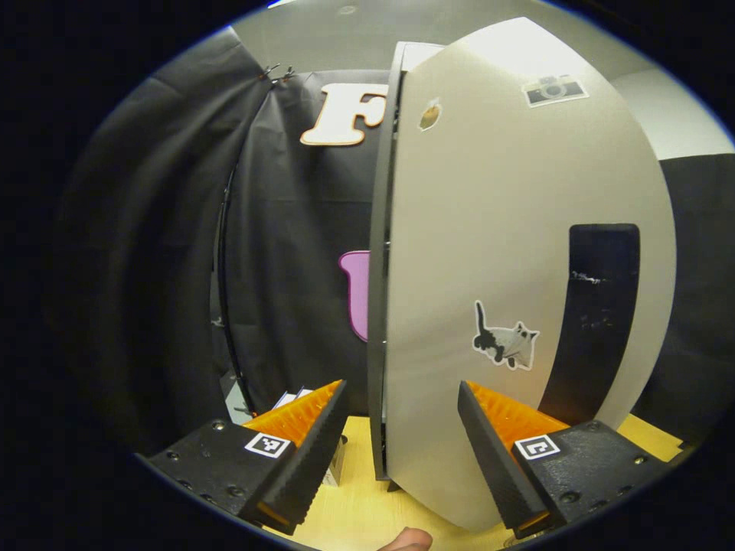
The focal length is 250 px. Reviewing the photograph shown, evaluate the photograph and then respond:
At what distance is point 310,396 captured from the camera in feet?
0.383

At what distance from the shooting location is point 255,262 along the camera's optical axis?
609 millimetres

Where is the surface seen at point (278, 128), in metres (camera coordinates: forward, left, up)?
(0.596, 0.299, 0.508)

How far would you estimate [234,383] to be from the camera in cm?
62.3

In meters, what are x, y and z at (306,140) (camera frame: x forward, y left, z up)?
(0.576, 0.187, 0.425)

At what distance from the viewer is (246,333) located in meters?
0.603

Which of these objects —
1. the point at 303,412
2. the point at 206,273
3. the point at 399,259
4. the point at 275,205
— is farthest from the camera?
the point at 275,205

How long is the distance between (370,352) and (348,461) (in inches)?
19.37

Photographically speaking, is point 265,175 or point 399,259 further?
point 265,175

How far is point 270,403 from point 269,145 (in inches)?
34.68

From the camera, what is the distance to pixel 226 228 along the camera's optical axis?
580mm

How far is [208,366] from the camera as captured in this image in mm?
526

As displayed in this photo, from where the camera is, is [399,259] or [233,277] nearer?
[399,259]

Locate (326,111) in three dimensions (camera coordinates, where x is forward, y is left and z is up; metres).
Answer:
(0.570, 0.148, 0.552)

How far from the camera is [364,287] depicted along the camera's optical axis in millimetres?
632

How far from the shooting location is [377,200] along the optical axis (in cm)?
26.2

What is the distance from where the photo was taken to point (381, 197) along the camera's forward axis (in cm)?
25.9

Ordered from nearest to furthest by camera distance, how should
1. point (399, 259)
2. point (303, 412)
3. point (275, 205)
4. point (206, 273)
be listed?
point (303, 412), point (399, 259), point (206, 273), point (275, 205)

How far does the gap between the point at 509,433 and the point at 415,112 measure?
0.334 m

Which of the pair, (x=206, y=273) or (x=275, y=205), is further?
(x=275, y=205)

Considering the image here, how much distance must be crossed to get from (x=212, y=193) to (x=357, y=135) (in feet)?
1.405

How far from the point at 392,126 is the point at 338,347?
1.996ft

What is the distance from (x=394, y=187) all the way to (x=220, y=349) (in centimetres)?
67.1
